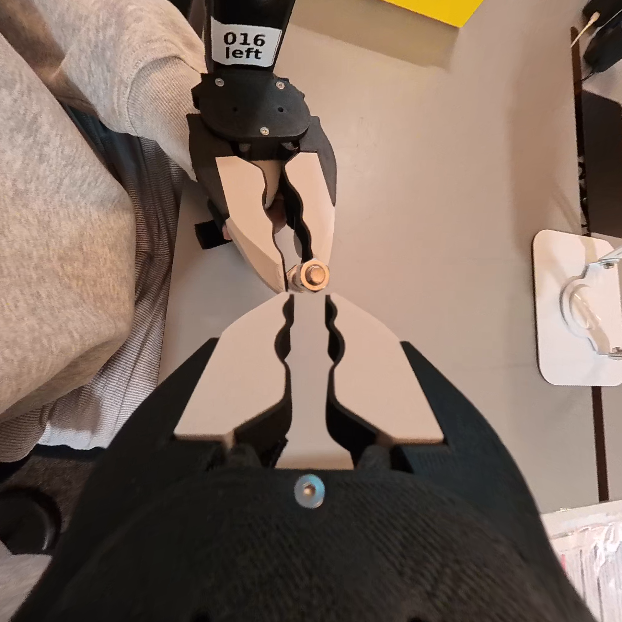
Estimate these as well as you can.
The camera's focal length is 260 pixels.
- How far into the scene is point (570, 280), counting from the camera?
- 39.6cm.
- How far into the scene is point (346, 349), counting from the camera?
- 9.2cm.
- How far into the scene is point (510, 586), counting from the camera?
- 4.0cm.
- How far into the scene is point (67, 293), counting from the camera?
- 19.3cm.
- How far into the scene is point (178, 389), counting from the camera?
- 7.5cm.
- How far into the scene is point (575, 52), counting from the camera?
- 45.8cm.
